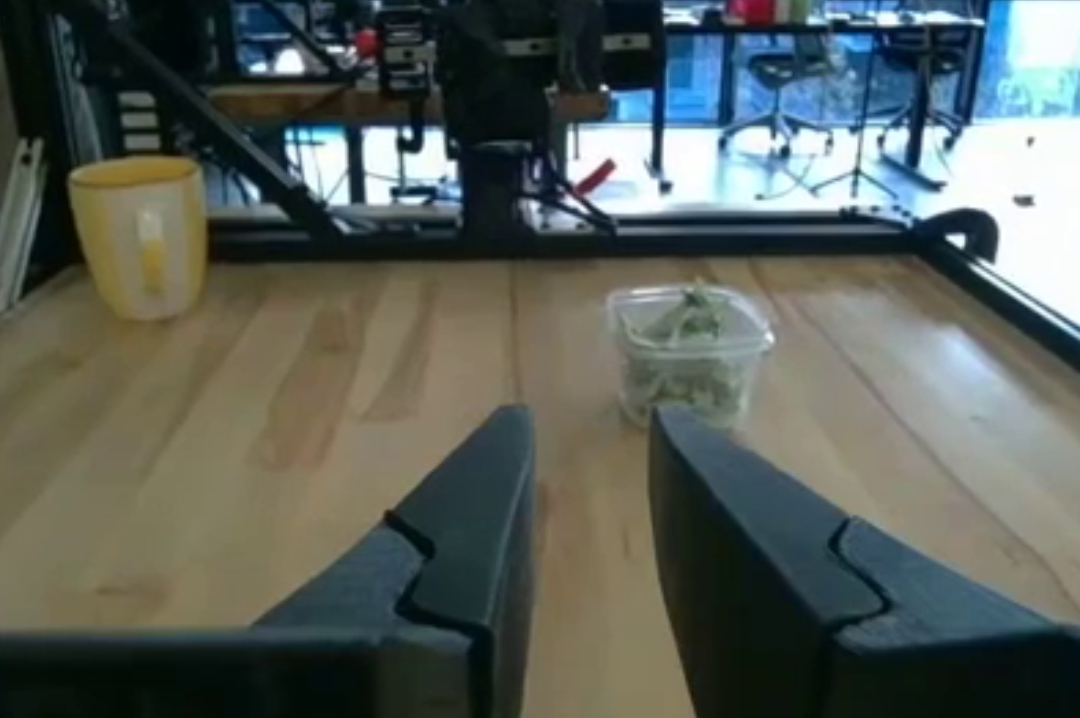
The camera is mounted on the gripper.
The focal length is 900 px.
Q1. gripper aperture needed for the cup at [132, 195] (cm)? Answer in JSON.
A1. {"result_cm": 7.9}

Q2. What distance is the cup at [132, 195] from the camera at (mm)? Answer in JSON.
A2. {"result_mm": 583}

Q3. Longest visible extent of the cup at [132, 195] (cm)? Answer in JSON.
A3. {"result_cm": 12.0}

